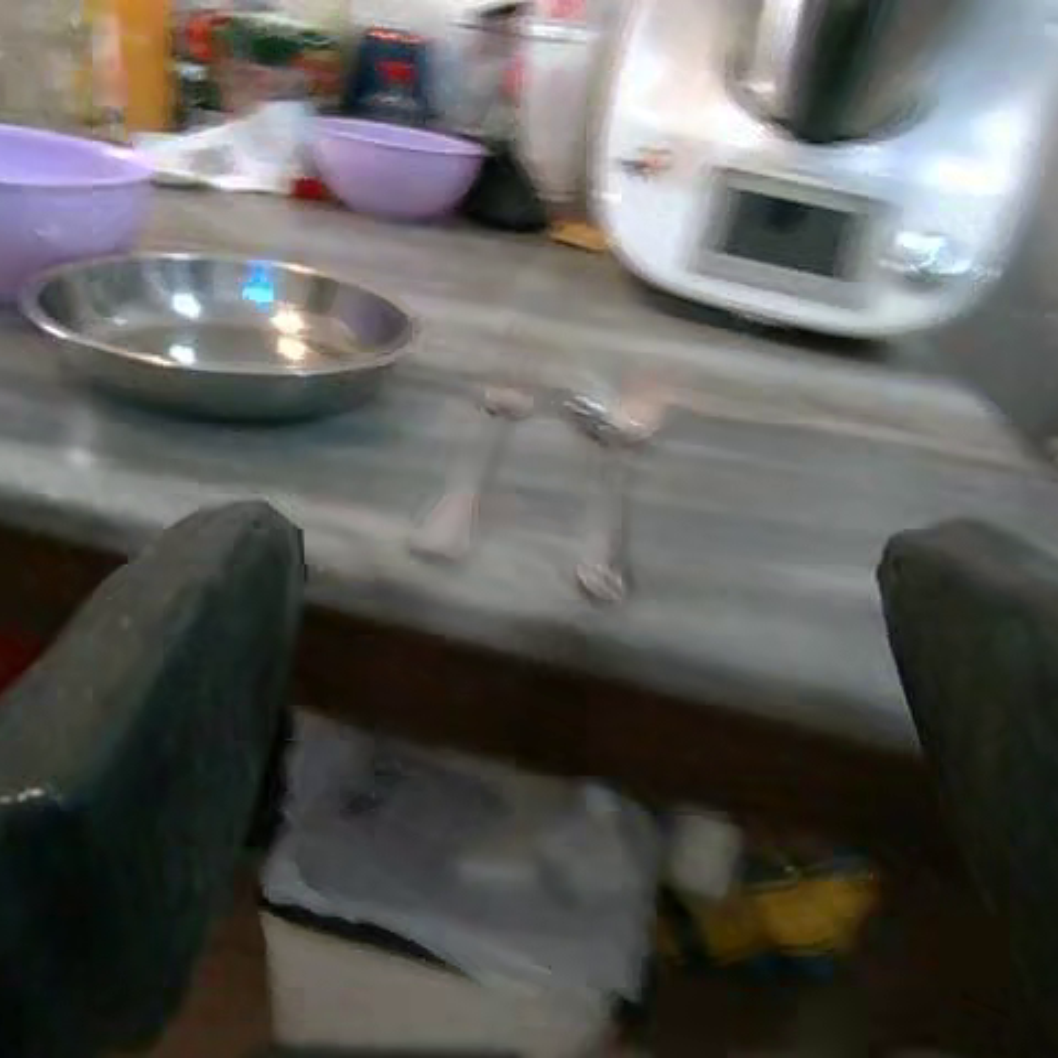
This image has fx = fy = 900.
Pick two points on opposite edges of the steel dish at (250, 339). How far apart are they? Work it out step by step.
True size ≈ 14.3 cm
Edge pixels: (27, 319), (405, 353)
Size in the image = √((405 − 27)² + (353 − 319)²) = 380 px
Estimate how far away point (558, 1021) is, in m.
0.760
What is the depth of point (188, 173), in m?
0.762
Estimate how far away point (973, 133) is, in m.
0.645
